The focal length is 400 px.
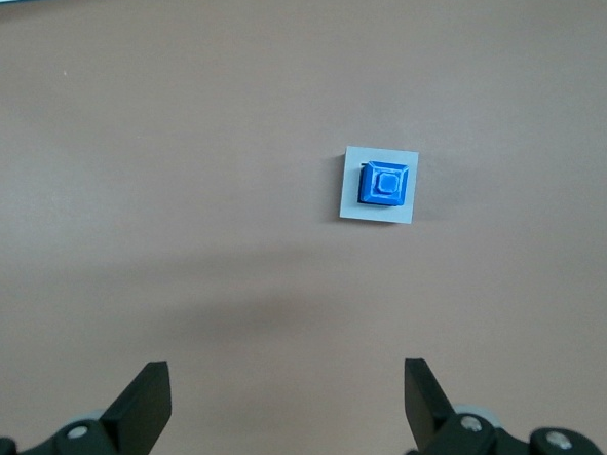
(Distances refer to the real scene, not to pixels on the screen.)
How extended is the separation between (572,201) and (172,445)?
27.78 inches

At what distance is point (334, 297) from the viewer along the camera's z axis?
0.59 metres

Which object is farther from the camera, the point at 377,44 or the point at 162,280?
the point at 162,280

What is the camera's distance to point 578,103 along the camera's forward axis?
0.55 metres

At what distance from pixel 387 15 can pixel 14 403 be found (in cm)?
81.9

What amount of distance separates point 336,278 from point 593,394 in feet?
1.37

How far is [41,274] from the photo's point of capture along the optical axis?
2.026 ft

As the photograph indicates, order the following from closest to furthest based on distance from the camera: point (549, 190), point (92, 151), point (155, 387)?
point (155, 387), point (549, 190), point (92, 151)

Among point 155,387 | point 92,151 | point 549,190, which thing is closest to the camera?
point 155,387

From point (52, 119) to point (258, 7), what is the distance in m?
0.35

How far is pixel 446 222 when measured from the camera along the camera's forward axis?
57.2cm

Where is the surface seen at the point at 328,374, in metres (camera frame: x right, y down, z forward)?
(0.037, 0.221, 0.597)

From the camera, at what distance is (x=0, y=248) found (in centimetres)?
61.9

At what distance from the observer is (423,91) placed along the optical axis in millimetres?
562

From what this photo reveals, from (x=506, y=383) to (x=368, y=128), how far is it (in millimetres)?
431

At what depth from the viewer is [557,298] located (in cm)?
56.7

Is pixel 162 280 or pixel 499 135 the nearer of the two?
pixel 499 135

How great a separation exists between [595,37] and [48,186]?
0.83 metres

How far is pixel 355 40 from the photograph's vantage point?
564 millimetres

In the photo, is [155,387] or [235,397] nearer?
[155,387]

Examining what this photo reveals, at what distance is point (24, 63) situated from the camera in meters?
0.60

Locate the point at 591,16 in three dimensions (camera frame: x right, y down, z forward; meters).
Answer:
(0.409, -0.300, 0.540)

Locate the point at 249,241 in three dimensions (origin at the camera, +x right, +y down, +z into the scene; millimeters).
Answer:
(-80, 21, 593)
